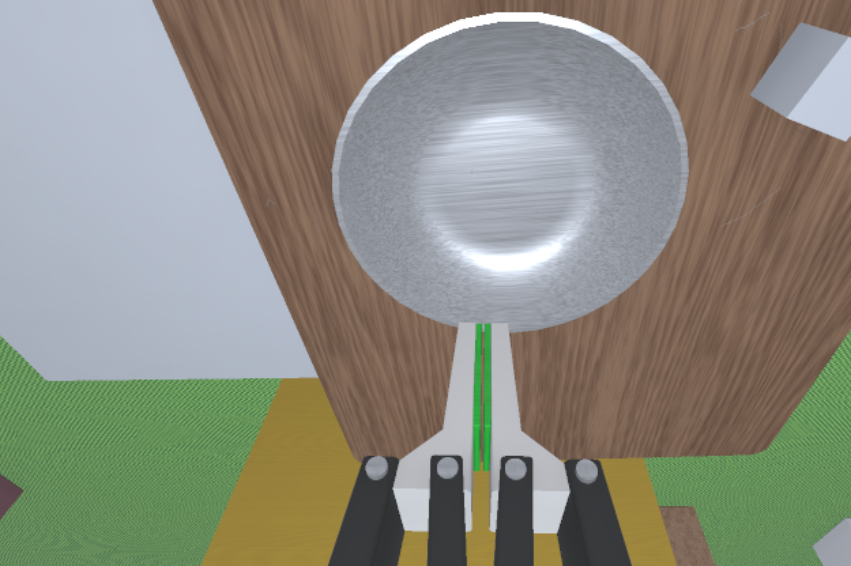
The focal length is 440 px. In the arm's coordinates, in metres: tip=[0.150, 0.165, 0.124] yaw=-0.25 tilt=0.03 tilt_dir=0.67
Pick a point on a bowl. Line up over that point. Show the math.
Bowl: pixel (509, 172)
Going straight down, the gripper lands at: (481, 176)
Offset right in the image ≈ 0.015 m
Offset up in the image ≈ 0.003 m
Image right, in the arm's axes = (cos(yaw), sin(yaw)) = (cos(-0.25), sin(-0.25)) = (0.969, -0.247)
Image up, in the arm's axes = (-sin(yaw), cos(yaw)) = (0.247, 0.969)
Move = offset right × image right + offset up × image up = 0.015 × (0.969, -0.247) + 0.003 × (0.247, 0.969) = (0.015, -0.001) m
Target = tip + move = (0.150, 0.165) + (0.015, -0.001) = (0.165, 0.164) m
Length of the move = √(0.015² + (-0.001)²) = 0.015 m
Already lined up (within 0.02 m)? 0.015 < 0.02, so yes
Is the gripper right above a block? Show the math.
Block: pixel (828, 80)
Going straight down, the gripper lands at: (481, 176)
Offset right in the image ≈ 0.137 m
Offset up in the image ≈ 0.056 m
Image right, in the arm's axes = (cos(yaw), sin(yaw)) = (cos(-0.25), sin(-0.25)) = (0.969, -0.247)
Image up, in the arm's axes = (-sin(yaw), cos(yaw)) = (0.247, 0.969)
Move = offset right × image right + offset up × image up = 0.137 × (0.969, -0.247) + 0.056 × (0.247, 0.969) = (0.147, 0.020) m
Target = tip + move = (0.150, 0.165) + (0.147, 0.020) = (0.297, 0.185) m
Length of the move = √(0.147² + 0.020²) = 0.148 m
Lined up (within 0.02 m)? 0.148 ≥ 0.02, so no
